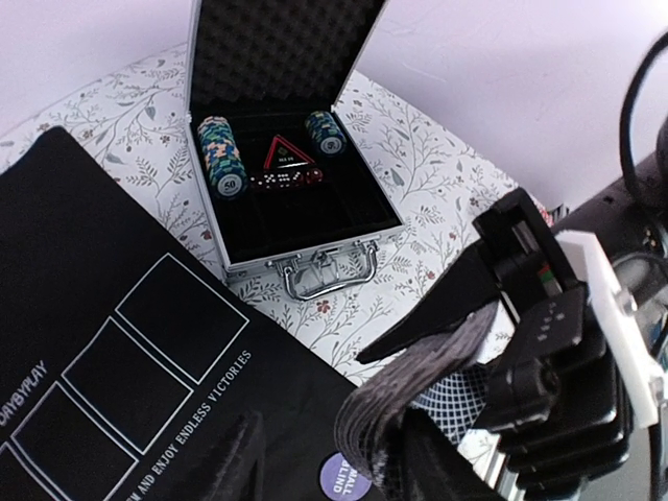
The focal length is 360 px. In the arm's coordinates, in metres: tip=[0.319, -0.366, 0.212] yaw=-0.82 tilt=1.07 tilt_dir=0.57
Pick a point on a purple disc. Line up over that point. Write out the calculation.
Purple disc: at (341, 484)
Where the gripper would land: (255, 444)
Gap right in the picture ~ 0.073 m
Gap up in the picture ~ -0.033 m
Picture right, in the arm's axes = (cos(yaw), sin(yaw)) = (cos(-0.82), sin(-0.82)) = (0.682, -0.731)
Picture up, in the arm's axes = (-sin(yaw), cos(yaw)) = (0.731, 0.682)
Move = gap right * picture right + gap up * picture up = 0.073 * (0.682, -0.731) + (-0.033) * (0.731, 0.682) = (0.026, -0.076) m
Goal = tip + move = (0.319, -0.366) + (0.026, -0.076) = (0.345, -0.442) m
Length of the move = sqrt(0.026**2 + (-0.076)**2) = 0.080 m
Lined up already (within 0.02 m)? 0.080 >= 0.02, so no
